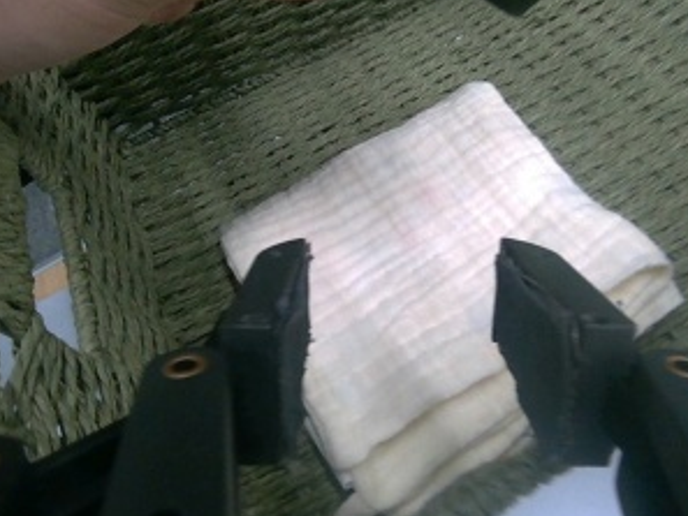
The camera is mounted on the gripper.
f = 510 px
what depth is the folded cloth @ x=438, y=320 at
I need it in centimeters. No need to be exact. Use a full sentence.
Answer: From the viewpoint of this photo, the folded cloth @ x=438, y=320 is 19 centimeters away.
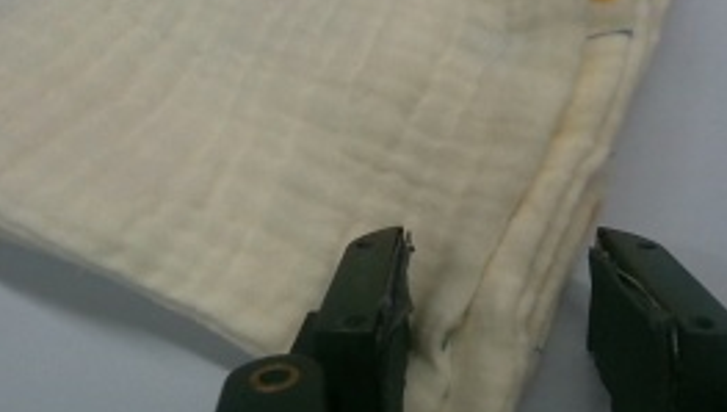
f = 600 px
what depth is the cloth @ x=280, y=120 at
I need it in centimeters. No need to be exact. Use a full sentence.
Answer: From the viewpoint of this photo, the cloth @ x=280, y=120 is 14 centimeters away.
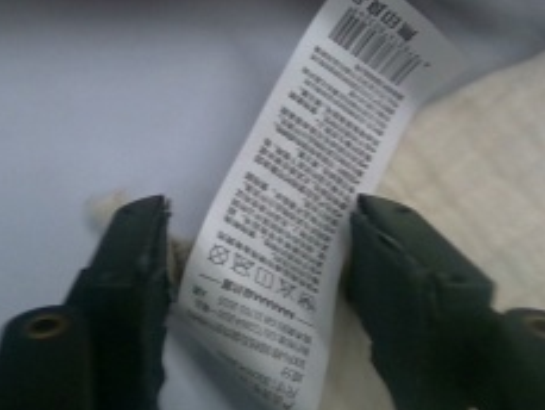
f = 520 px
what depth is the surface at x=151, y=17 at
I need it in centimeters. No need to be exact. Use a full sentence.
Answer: From the viewpoint of this photo, the surface at x=151, y=17 is 15 centimeters away.
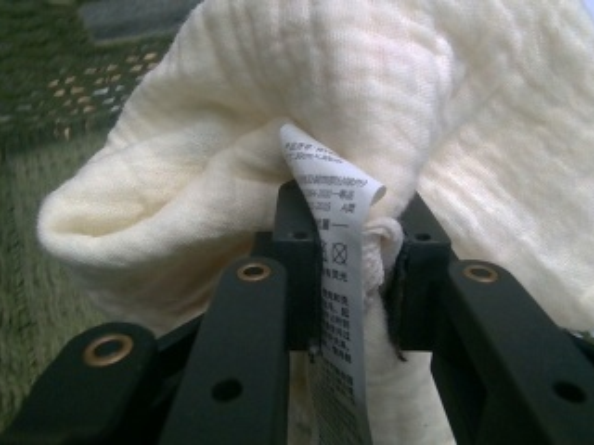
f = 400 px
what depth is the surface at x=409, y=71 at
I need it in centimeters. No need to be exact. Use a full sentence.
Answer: From the viewpoint of this photo, the surface at x=409, y=71 is 9 centimeters away.
